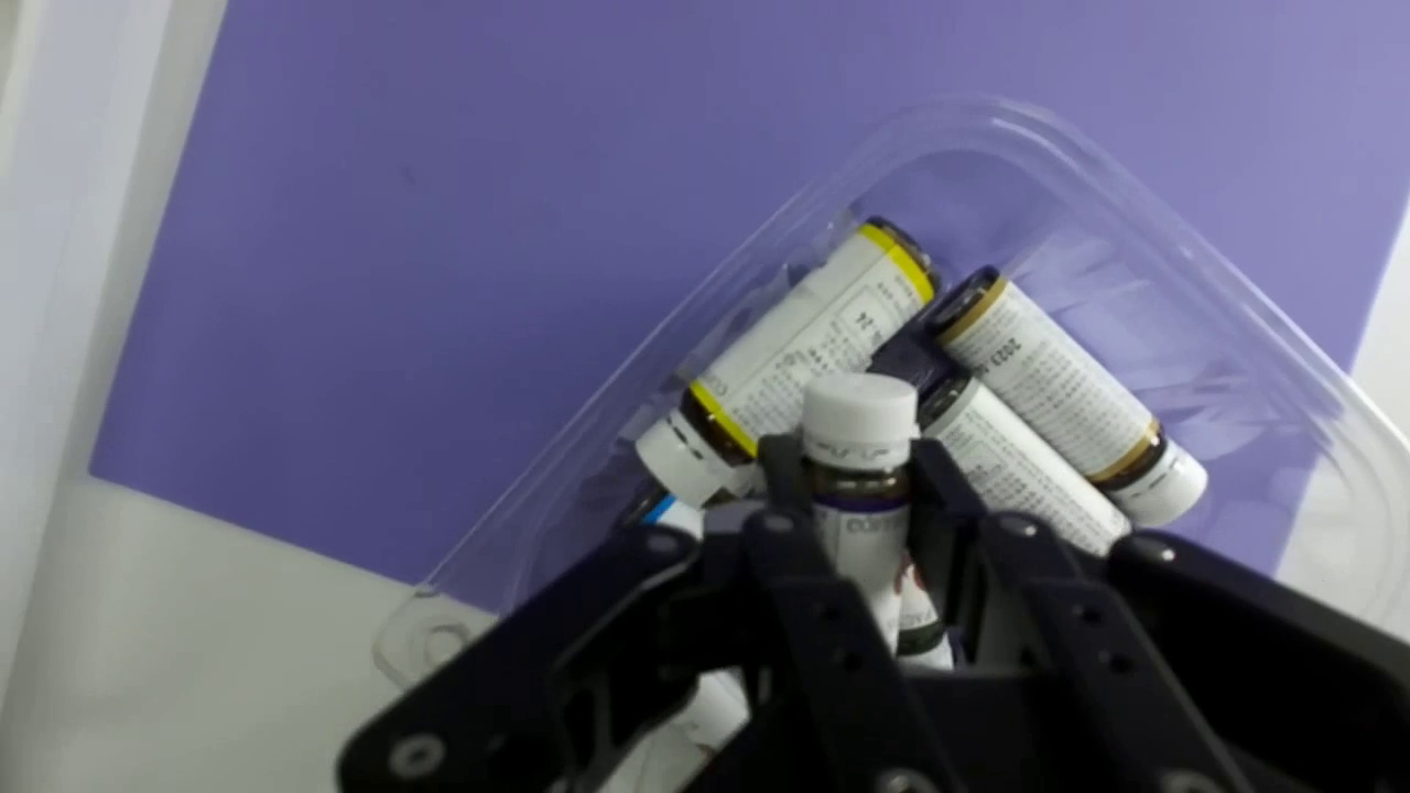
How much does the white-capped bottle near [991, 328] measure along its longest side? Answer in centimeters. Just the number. 8.2
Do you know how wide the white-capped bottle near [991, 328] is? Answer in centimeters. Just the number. 2.3
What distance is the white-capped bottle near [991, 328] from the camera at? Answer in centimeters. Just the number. 20.3
